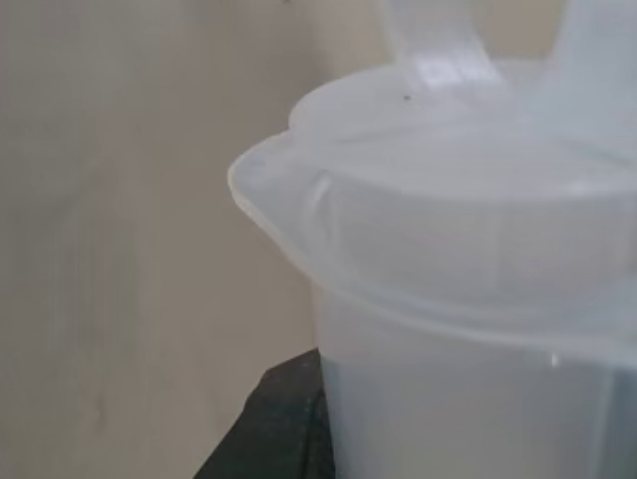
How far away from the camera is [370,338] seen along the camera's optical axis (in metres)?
0.06

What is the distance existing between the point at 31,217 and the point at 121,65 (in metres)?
0.03

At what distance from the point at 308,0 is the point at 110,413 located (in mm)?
70

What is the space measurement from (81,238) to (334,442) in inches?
2.04

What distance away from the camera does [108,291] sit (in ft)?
0.35

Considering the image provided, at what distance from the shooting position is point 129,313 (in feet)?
0.36

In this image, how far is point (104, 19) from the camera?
4.49 inches

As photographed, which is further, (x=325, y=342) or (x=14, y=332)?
(x=14, y=332)

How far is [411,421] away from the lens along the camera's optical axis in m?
0.07

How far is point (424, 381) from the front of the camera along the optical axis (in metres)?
0.06

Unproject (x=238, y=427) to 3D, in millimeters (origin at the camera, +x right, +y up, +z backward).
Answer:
(-8, -18, -73)

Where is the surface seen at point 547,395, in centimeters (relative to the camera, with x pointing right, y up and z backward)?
(1.9, -1.3, -6.0)

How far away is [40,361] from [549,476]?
7.0cm

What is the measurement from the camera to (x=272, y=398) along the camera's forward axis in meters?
0.08

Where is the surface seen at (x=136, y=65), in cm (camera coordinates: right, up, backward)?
(-2.6, 2.5, -11.5)

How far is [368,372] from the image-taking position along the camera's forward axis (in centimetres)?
6.6

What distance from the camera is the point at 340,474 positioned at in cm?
7.5

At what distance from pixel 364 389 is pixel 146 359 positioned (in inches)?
1.97

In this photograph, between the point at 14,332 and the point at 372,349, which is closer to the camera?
the point at 372,349
